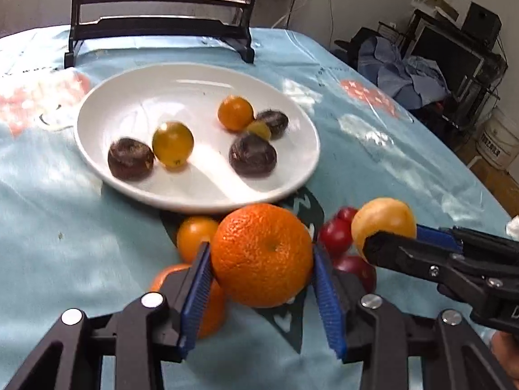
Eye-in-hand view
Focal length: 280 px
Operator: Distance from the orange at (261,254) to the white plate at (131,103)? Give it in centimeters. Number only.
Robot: 27.4
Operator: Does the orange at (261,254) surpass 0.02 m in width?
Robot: yes
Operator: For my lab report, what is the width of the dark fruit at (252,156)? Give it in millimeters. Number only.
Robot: 44
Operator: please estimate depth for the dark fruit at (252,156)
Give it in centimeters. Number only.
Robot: 25.1
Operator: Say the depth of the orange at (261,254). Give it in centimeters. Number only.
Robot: 10.1
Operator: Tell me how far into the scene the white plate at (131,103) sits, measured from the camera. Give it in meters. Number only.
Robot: 0.295
